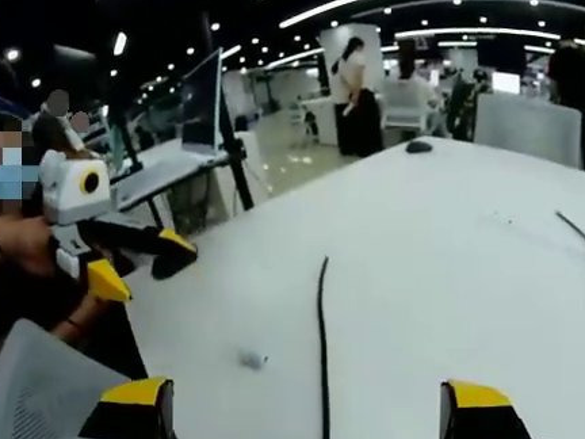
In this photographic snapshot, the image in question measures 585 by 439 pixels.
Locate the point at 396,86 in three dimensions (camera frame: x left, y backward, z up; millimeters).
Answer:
(-1099, -2717, 1460)

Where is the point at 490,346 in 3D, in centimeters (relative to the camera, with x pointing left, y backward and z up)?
(-21.3, -23.0, -13.0)

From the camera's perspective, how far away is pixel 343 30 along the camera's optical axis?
4.971 metres

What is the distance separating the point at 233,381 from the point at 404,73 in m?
3.615

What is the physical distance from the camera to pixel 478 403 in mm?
66

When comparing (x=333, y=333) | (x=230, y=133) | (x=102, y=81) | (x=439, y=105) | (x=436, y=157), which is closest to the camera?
(x=333, y=333)

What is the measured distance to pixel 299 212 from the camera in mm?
621

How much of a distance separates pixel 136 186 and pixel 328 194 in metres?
0.462

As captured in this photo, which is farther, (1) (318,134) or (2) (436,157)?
(1) (318,134)

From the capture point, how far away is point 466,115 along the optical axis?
2.114 m

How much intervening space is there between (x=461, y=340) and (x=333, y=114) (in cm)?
410.4

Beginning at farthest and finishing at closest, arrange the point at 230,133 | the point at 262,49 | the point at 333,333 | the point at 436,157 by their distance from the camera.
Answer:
the point at 262,49
the point at 436,157
the point at 230,133
the point at 333,333

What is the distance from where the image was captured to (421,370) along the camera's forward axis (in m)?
0.234

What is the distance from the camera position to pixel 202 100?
0.637 m

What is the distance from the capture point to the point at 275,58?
5.348m

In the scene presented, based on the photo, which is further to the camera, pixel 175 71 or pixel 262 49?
pixel 262 49

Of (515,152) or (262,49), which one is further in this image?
(262,49)

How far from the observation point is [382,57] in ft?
16.468

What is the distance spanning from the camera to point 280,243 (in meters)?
0.514

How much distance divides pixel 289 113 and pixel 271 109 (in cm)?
54.0

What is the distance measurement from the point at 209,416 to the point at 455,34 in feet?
20.934

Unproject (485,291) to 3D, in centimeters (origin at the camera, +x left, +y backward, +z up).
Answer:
(-25.1, -30.2, -8.8)

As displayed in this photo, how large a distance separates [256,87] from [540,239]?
5.921m
